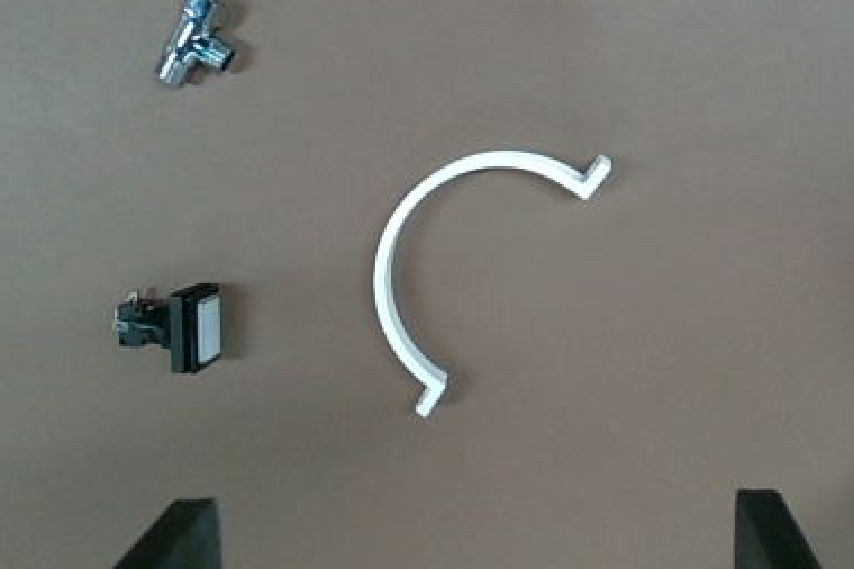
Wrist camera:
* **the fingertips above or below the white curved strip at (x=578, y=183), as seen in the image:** Below.
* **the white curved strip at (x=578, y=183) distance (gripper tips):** 0.372 m.
